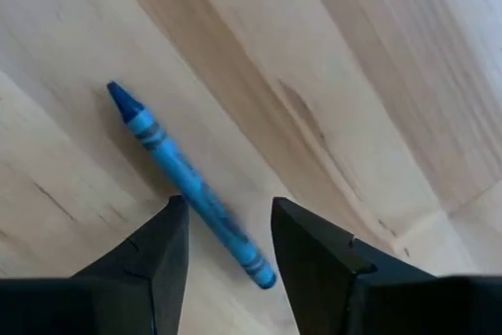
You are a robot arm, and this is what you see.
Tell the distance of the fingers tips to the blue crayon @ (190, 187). ~0.017 meters
